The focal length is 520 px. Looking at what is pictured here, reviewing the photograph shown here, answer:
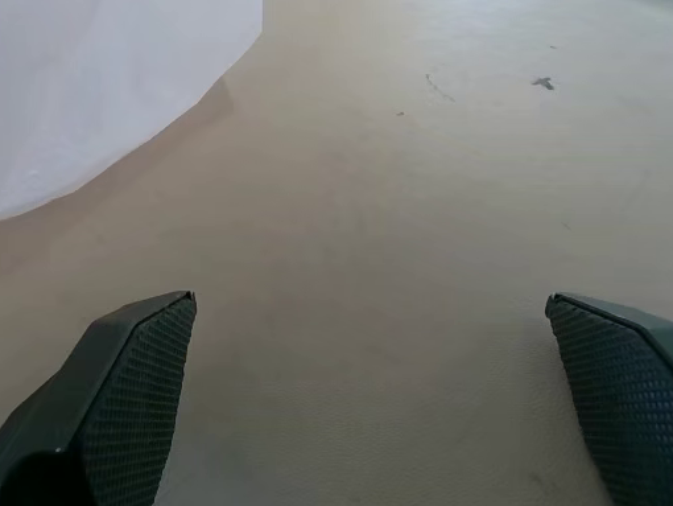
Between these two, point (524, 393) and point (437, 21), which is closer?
point (524, 393)

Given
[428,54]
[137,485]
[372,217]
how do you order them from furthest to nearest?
[428,54], [372,217], [137,485]

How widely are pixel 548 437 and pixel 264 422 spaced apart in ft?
0.169

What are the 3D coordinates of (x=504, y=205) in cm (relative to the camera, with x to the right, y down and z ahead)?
(4.4, -1.2, 13.8)

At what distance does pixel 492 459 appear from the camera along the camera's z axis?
3.55 inches

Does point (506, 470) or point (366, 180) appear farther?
point (366, 180)

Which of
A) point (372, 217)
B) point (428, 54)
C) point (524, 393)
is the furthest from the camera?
point (428, 54)

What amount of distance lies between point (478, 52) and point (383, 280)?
123mm

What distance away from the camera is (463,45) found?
20.5 centimetres

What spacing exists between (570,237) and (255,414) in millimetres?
87

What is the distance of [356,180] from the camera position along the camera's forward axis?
0.481 feet

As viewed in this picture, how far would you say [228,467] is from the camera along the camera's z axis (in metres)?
0.088

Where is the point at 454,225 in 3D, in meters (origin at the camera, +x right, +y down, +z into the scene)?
(0.030, -0.007, 0.133)

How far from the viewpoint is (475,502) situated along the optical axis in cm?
8.5

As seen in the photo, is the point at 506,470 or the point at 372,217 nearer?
the point at 506,470

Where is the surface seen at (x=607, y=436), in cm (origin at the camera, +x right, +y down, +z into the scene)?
(4.2, 2.9, 8.0)

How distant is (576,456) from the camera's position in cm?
9.0

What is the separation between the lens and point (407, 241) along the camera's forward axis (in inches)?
5.07

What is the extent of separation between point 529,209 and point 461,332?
1.83 inches

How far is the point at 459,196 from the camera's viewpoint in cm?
14.1

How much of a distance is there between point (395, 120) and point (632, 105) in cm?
7.9

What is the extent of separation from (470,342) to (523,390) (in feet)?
0.045

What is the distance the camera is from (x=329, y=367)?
10.3 cm
